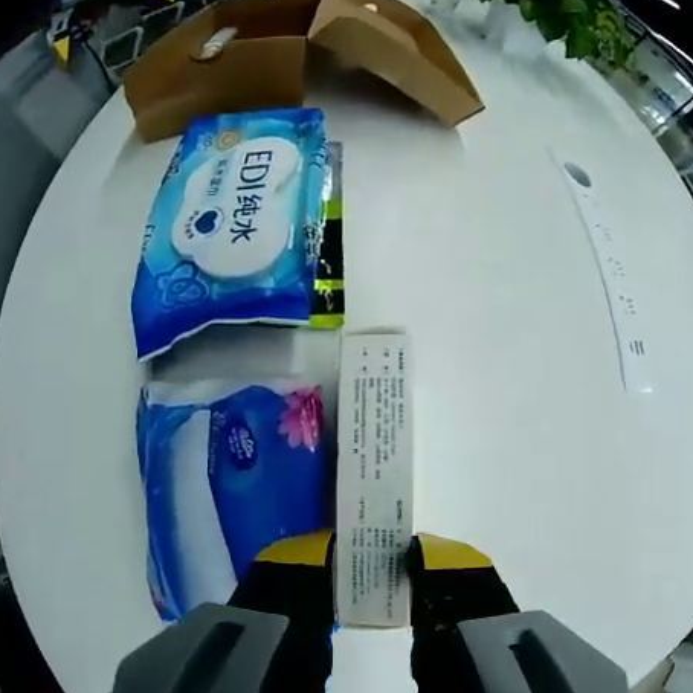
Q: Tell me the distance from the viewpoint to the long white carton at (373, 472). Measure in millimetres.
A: It's about 109 millimetres away.
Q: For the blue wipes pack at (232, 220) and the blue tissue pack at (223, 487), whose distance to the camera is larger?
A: The blue wipes pack is more distant.
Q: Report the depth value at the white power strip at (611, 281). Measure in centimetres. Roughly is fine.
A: The depth is 24 centimetres.
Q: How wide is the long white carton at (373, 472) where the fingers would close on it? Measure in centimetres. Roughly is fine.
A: It's about 3 centimetres across.
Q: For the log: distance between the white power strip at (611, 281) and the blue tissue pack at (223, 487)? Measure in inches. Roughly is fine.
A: Around 14 inches, point to point.
